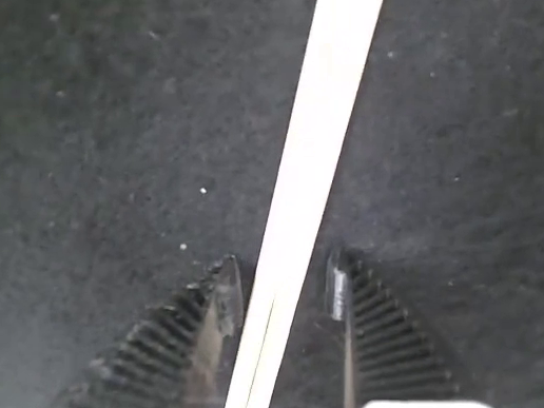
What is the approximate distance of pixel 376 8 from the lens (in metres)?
0.093

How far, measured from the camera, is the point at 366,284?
0.109m

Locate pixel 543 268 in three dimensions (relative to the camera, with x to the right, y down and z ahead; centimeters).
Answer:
(6.7, 1.6, 11.9)

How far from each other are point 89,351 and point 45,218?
0.039m

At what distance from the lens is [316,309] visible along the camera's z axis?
122 mm

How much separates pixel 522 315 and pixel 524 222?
2.8 cm

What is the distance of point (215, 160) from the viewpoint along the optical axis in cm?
10.6

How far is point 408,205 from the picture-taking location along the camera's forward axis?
11.3 centimetres

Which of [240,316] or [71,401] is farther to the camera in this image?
[240,316]

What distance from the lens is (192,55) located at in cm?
9.6

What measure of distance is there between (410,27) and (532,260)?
6.5cm

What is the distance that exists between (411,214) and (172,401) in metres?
0.067

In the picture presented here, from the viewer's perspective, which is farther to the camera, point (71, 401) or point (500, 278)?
point (500, 278)

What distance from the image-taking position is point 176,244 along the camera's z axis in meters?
0.114

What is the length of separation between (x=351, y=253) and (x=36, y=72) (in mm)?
79

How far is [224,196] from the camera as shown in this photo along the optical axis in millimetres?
110

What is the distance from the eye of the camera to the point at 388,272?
0.120 meters

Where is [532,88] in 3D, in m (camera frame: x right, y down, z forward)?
(0.055, -0.024, 0.101)

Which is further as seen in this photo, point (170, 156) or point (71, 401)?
point (170, 156)

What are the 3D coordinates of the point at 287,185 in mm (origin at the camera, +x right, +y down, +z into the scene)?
(3, -4, 108)

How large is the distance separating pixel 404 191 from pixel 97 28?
0.073 metres
